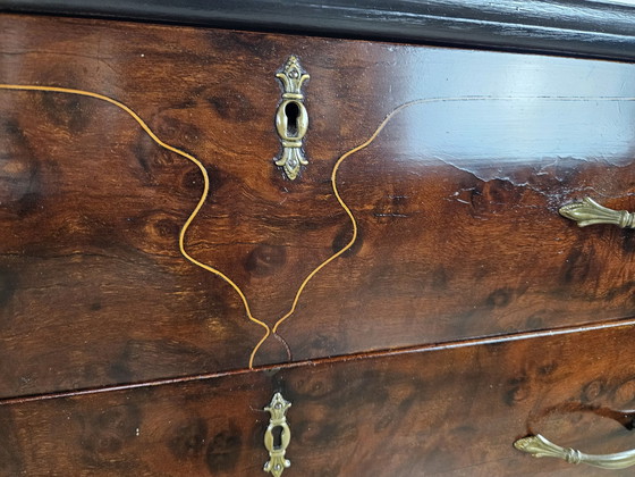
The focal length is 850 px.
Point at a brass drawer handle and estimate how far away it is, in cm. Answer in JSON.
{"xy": [597, 214], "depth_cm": 46.0}
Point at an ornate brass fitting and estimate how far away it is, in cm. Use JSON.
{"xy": [291, 118], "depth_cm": 41.1}
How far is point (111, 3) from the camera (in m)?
0.36
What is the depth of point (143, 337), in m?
0.41
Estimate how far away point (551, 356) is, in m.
0.49
